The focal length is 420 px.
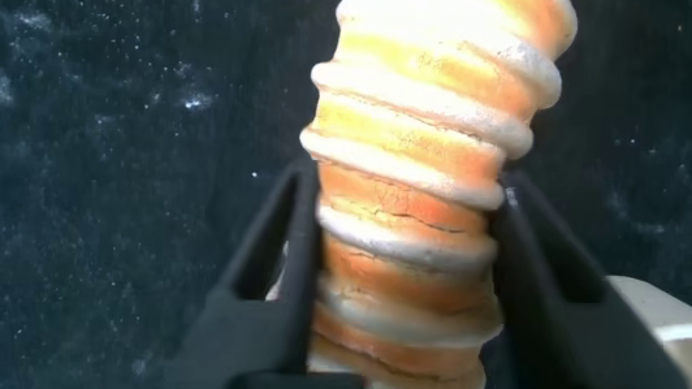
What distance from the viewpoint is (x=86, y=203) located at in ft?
0.437

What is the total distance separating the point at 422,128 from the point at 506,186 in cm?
3.0

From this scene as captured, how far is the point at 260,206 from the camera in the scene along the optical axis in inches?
5.15

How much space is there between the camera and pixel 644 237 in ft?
0.414

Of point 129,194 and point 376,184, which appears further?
point 129,194

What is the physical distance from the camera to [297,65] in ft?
0.401

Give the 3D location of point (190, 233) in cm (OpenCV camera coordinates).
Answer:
(-4.8, 1.2, 13.4)

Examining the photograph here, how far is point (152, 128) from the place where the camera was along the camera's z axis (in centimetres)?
12.8

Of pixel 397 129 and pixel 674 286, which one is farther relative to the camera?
pixel 674 286

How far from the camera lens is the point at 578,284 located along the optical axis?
0.094 m

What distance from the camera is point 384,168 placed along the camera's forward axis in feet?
0.333

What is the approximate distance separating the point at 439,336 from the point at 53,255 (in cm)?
12.0

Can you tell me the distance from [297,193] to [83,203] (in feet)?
0.226

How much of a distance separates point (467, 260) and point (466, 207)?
13mm

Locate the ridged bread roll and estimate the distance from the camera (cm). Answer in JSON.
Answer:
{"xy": [431, 145], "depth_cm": 10.0}

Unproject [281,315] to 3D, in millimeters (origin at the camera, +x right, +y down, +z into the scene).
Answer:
(-13, 24, 86)

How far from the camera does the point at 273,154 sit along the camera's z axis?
0.418 feet
